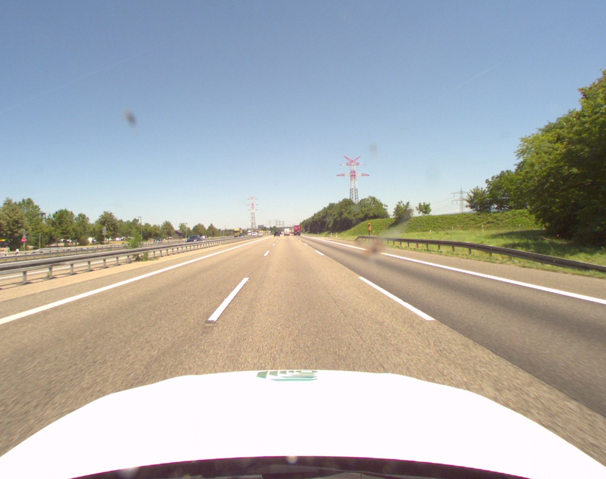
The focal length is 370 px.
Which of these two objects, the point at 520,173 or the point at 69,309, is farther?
the point at 520,173

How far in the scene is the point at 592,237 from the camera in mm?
18955

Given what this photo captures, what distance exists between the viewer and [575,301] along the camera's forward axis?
780cm

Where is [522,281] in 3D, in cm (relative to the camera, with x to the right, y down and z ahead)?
(601, 113, 1076)

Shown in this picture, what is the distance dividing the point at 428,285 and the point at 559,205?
1632 cm

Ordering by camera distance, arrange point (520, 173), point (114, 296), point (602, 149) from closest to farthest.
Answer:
point (114, 296) < point (602, 149) < point (520, 173)

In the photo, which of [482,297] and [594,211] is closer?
[482,297]

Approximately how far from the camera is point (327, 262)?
18.3m

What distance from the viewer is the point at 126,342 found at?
5.12 m

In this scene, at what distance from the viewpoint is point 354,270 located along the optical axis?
47.5 ft

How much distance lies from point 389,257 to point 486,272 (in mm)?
7669

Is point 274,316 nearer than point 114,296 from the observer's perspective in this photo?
Yes

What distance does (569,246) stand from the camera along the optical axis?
62.7ft

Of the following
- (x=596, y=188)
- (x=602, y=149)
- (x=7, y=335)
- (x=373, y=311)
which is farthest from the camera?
(x=596, y=188)

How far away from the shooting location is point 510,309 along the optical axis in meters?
7.22

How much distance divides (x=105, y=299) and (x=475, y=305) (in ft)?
26.2

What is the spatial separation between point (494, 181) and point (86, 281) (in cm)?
6804

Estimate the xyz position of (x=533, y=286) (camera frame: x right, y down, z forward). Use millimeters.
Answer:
(5937, 1193, 10148)

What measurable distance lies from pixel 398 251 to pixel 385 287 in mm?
16432

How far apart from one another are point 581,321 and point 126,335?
6986 millimetres

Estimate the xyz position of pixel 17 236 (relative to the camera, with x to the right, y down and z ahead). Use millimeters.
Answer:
(-48344, -620, 60461)

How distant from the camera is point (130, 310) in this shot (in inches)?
288

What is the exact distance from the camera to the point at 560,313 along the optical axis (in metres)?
6.78
